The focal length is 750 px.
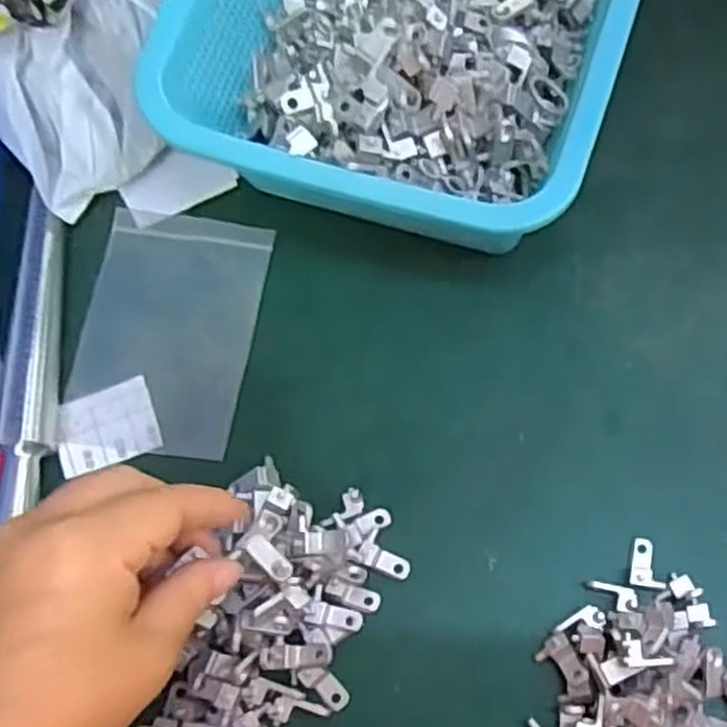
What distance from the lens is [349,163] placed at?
1.123 feet

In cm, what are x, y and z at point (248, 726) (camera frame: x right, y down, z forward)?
(-4.6, 15.4, 31.6)

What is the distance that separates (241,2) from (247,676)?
0.308 meters

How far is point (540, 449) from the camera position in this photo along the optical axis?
348 millimetres

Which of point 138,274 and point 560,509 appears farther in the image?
point 138,274

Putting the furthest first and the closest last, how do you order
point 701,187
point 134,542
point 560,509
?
1. point 701,187
2. point 560,509
3. point 134,542

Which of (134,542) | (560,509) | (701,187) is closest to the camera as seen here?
(134,542)

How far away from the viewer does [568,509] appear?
13.10 inches

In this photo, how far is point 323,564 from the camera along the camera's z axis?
326 millimetres

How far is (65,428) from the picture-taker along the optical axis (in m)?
0.390

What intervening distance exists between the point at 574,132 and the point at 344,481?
18.5cm

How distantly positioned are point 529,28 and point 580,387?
0.174 metres

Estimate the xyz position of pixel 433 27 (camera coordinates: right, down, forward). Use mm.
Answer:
(36, -144, 359)

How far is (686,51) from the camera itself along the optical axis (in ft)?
1.366

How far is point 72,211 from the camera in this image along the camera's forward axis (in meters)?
0.422

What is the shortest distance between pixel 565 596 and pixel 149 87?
0.279 metres

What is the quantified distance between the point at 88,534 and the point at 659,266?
28.3cm

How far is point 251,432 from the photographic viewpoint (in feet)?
1.233

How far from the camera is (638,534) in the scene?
0.323m

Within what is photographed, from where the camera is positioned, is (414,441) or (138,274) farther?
(138,274)

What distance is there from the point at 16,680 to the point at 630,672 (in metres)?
0.213

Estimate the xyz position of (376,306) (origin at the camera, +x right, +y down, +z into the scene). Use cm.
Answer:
(1.1, -2.6, 39.4)

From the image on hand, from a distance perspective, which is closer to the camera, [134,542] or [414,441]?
[134,542]
